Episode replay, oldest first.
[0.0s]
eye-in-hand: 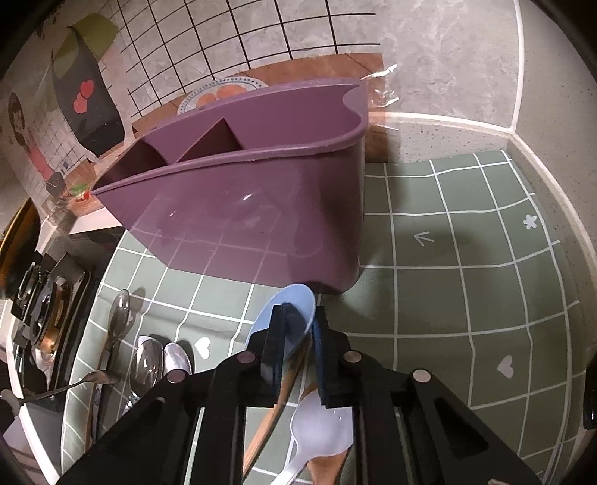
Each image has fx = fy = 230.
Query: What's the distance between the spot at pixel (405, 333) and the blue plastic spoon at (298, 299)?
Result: 0.067 meters
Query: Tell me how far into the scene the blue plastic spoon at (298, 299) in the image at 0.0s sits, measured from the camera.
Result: 0.120 meters
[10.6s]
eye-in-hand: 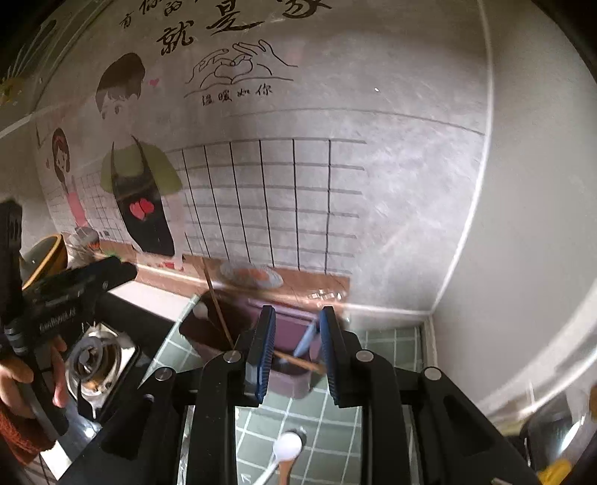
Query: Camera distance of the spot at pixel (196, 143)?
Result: 0.261 meters
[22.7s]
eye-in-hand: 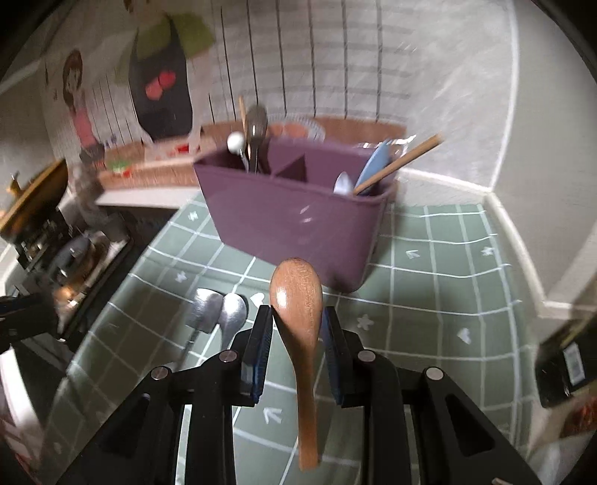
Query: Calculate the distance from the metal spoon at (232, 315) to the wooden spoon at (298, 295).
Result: 0.103 meters
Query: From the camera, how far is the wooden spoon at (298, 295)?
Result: 0.122 meters
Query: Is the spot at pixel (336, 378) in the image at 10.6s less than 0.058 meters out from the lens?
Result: nope
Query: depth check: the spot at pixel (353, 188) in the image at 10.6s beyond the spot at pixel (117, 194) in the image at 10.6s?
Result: nope
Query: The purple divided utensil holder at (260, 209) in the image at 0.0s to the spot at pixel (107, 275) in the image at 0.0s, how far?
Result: 0.242 meters
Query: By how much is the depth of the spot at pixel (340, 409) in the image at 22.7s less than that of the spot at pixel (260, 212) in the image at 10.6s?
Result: 0.166 meters
